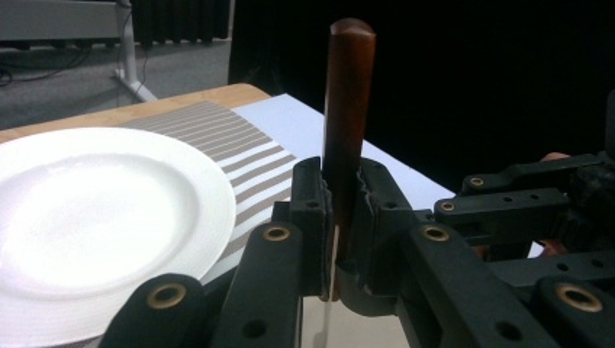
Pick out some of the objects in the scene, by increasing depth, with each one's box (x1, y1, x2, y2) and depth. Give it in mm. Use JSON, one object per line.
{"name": "white plate", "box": [0, 128, 235, 347], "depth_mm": 263}
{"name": "striped placemat", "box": [119, 102, 297, 268], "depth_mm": 376}
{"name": "white paper sheet", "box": [234, 94, 454, 348], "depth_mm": 478}

